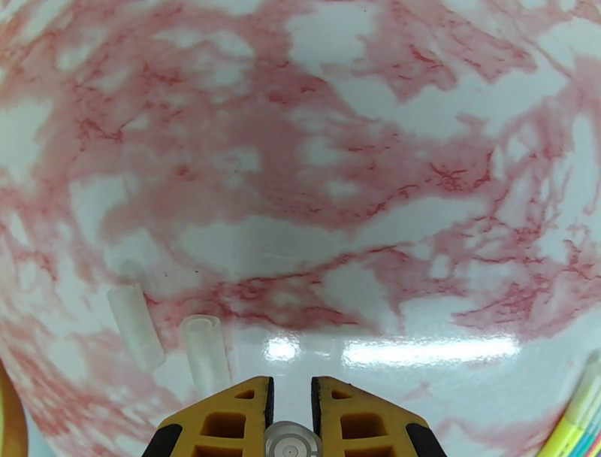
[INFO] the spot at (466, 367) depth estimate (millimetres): 104
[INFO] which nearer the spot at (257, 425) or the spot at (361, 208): spot at (257, 425)
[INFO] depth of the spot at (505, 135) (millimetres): 84
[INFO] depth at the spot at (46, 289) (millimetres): 132
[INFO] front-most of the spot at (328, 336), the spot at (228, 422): spot at (228, 422)
